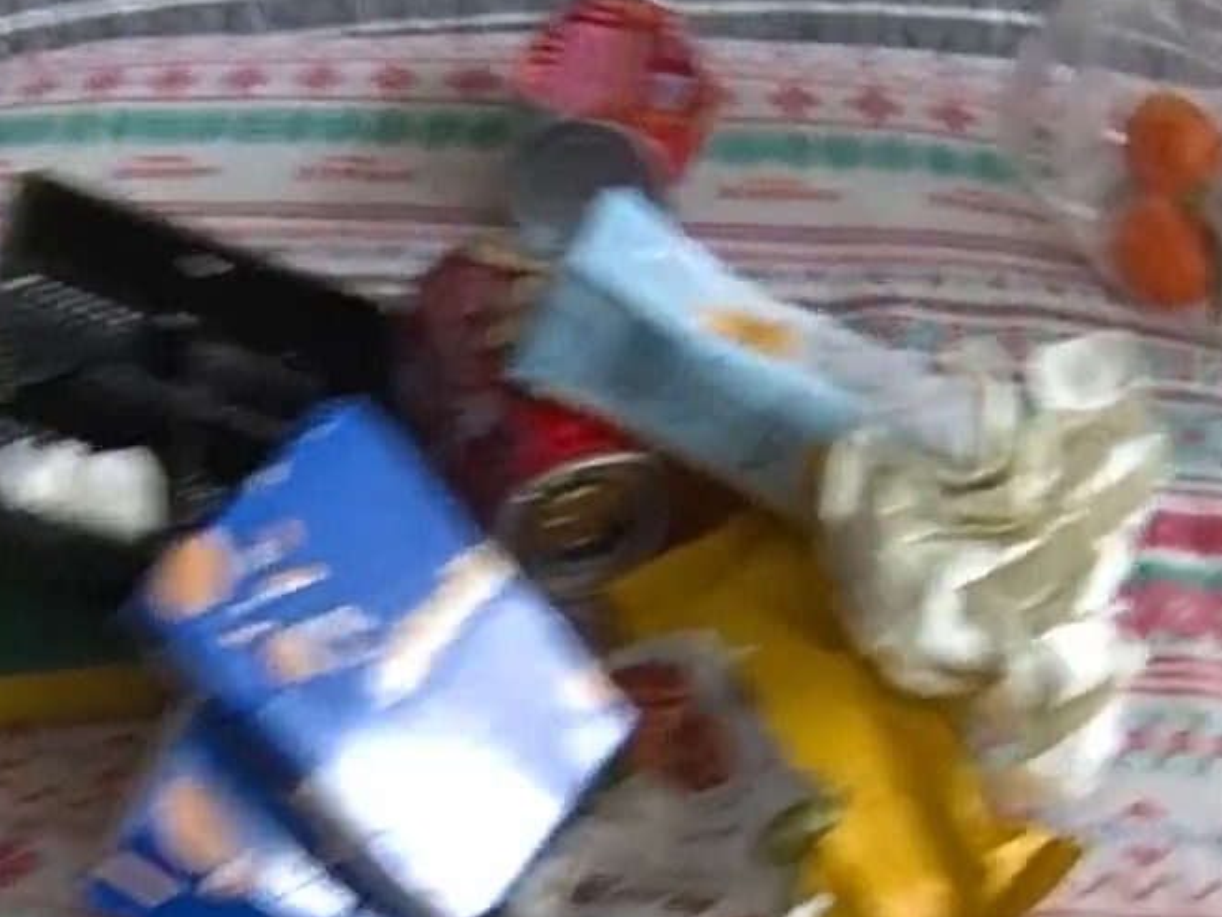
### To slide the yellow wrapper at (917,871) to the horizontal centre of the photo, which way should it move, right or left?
left

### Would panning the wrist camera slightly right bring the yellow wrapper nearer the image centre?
yes

